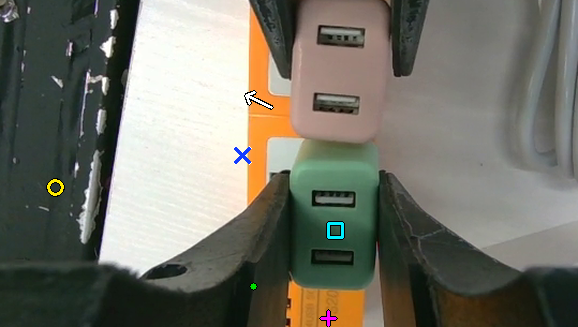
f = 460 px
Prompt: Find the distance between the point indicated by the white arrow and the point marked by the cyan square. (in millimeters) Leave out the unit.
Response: 92

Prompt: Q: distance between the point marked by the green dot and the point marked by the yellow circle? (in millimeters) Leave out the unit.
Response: 187

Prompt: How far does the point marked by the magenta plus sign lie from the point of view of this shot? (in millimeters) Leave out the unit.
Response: 189

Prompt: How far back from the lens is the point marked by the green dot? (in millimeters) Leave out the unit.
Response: 75

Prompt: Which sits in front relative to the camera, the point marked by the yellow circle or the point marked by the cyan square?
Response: point marked by the cyan square

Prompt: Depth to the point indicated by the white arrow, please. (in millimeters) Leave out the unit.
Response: 205

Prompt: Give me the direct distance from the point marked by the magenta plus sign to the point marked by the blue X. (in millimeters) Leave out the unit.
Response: 79

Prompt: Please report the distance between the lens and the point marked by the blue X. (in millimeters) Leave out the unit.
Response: 214

